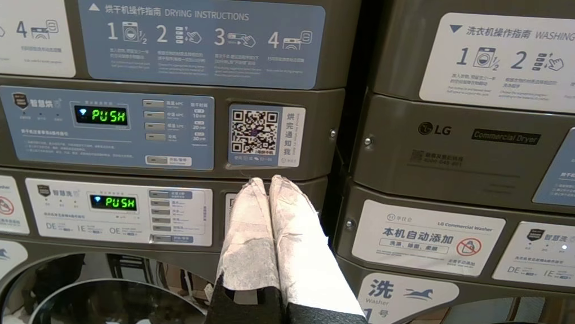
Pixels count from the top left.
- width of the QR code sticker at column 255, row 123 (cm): 6.3
